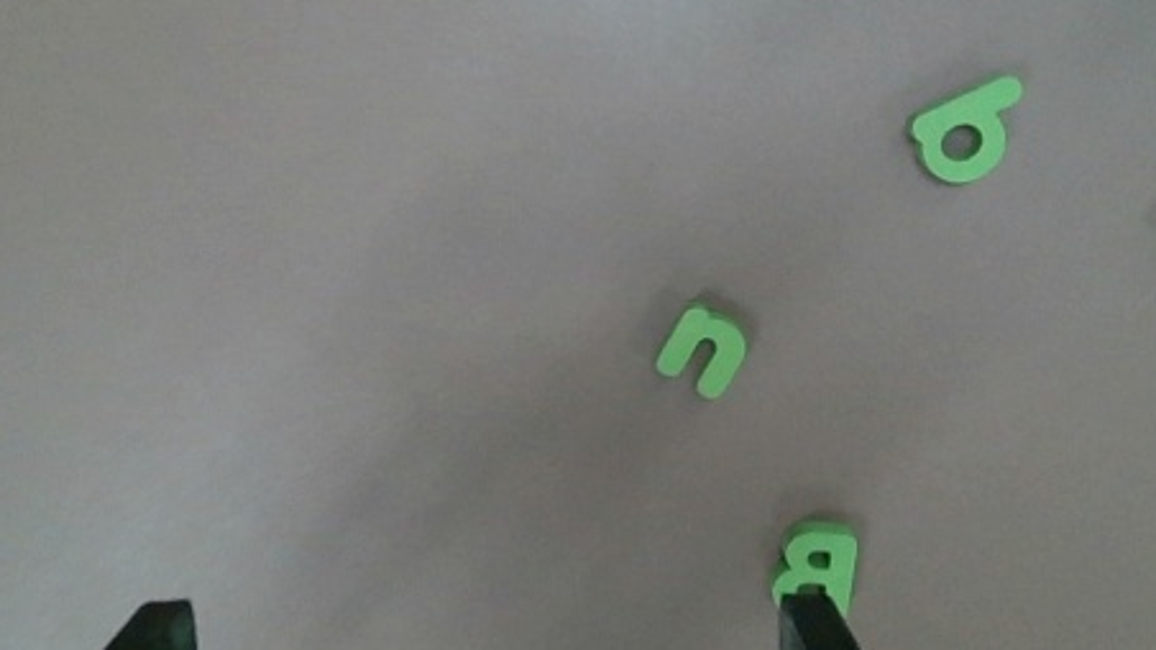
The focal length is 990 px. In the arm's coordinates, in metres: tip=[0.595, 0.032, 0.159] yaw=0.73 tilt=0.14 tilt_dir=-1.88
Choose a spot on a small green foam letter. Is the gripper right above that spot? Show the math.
Small green foam letter: pixel (699, 326)
Going straight down, the gripper lands at: (576, 346)
Offset right in the picture ≈ 0.038 m
Offset up in the picture ≈ 0.009 m
Picture right, in the arm's axes = (cos(yaw), sin(yaw)) = (cos(0.73), sin(0.73)) = (0.745, 0.667)
Picture up, in the arm's axes = (-sin(yaw), cos(yaw)) = (-0.667, 0.745)
Move = offset right * picture right + offset up * picture up = 0.038 * (0.745, 0.667) + 0.009 * (-0.667, 0.745) = (0.022, 0.032) m
Goal = tip + move = (0.595, 0.032) + (0.022, 0.032) = (0.617, 0.064) m
Length of the move = sqrt(0.022^2 + 0.032^2) = 0.039 m
Lined up (within 0.02 m)? 0.039 >= 0.02, so no
